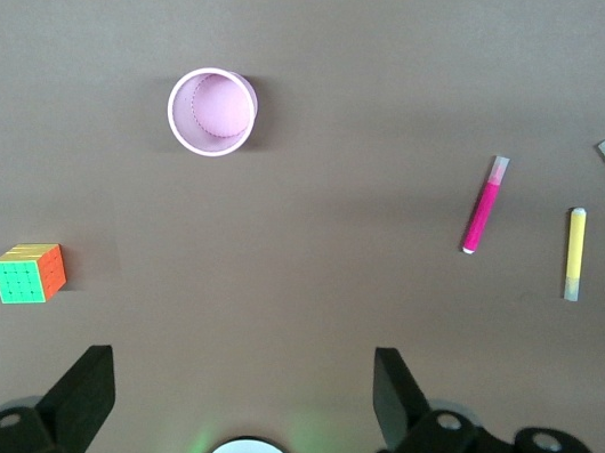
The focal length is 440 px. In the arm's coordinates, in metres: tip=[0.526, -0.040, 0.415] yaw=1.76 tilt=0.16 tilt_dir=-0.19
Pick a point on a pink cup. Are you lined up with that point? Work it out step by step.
Pink cup: pixel (214, 103)
Where the gripper would land: (281, 180)
Gap right in the picture ≈ -0.082 m
Gap up in the picture ≈ 0.099 m
Picture right, in the arm's axes = (cos(yaw), sin(yaw)) = (cos(1.76), sin(1.76)) = (-0.188, 0.982)
Picture up, in the arm's axes = (-sin(yaw), cos(yaw)) = (-0.982, -0.188)
Move = gap right × picture right + gap up × picture up = -0.082 × (-0.188, 0.982) + 0.099 × (-0.982, -0.188) = (-0.082, -0.099) m
Target = tip + move = (0.526, -0.040) + (-0.082, -0.099) = (0.444, -0.139) m
Length of the move = √((-0.082)² + (-0.099)²) = 0.129 m
Lined up (within 0.02 m)? 0.129 ≥ 0.02, so no
